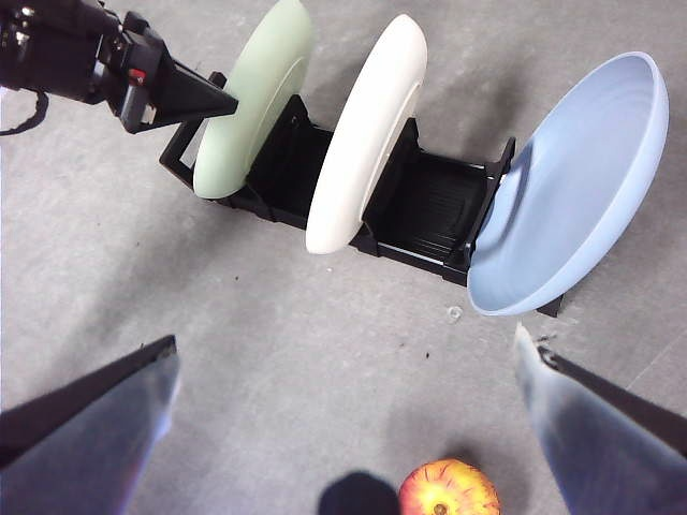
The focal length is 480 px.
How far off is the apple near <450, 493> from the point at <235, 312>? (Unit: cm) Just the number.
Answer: 44.7
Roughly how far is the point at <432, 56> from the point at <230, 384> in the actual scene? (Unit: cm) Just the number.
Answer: 40.9
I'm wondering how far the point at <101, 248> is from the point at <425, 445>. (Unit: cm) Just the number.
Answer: 59.0
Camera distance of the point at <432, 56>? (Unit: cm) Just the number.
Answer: 54.1
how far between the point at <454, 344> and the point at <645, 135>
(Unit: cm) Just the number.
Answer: 22.6
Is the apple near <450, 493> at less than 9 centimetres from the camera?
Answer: Yes.
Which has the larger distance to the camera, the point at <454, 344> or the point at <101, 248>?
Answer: point at <101, 248>
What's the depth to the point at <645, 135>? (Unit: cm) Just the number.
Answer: 24.9
